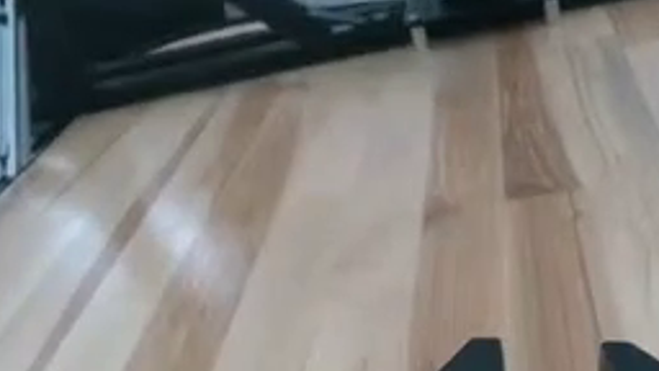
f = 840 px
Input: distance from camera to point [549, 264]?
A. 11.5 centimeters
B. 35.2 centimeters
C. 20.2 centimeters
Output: B.
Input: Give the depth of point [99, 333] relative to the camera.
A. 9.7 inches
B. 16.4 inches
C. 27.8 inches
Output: B.
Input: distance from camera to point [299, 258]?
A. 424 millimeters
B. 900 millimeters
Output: A.
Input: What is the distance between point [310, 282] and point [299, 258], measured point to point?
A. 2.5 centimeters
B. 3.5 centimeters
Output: A.
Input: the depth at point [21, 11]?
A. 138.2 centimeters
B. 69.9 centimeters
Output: B.
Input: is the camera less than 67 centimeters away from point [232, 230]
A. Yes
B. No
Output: A.
